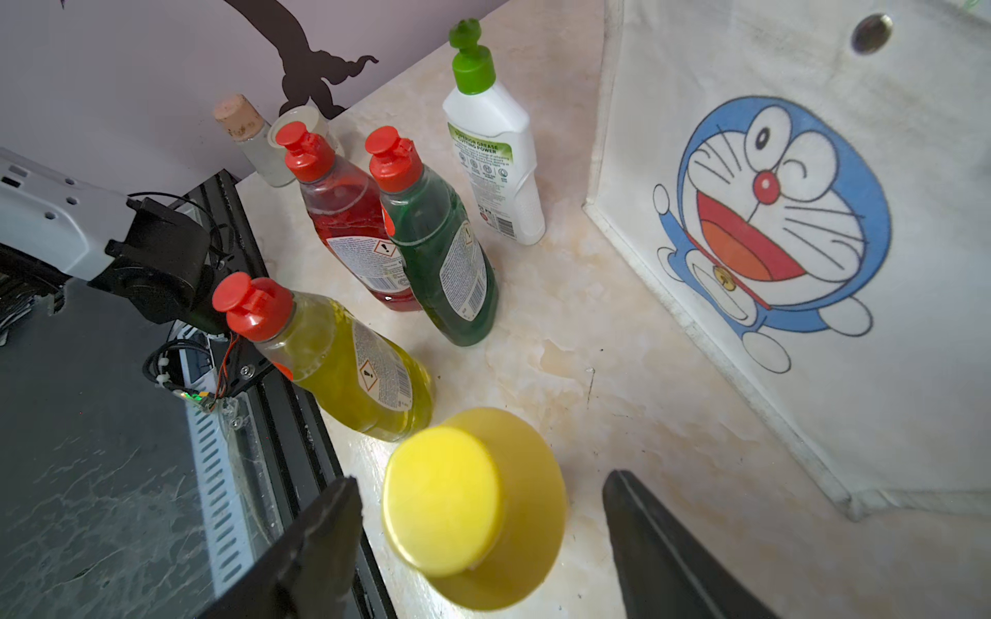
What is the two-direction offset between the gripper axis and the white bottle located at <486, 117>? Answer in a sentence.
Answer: In the tool frame, pointing the fingers straight at the white bottle located at <486, 117> calls for a shift of 1 millimetre right and 84 millimetres up.
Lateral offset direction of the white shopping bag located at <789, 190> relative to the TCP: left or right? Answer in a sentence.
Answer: To center on the white shopping bag located at <789, 190>, the arm must translate right.
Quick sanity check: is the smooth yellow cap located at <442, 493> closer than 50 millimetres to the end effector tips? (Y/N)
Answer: Y
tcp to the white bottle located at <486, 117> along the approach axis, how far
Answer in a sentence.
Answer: Along the tool axis, the white bottle located at <486, 117> sits beyond the tool tip by 242 millimetres.
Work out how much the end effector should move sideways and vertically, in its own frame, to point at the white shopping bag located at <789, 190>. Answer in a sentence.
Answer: In the gripper's own frame, pointing the fingers straight at the white shopping bag located at <789, 190> calls for a shift of 151 millimetres right and 56 millimetres up.
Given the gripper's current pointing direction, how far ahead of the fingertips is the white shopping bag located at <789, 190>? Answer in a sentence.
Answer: For the fingertips to be even with the white shopping bag located at <789, 190>, the arm must advance 115 millimetres.
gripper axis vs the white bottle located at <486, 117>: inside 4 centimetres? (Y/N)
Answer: N
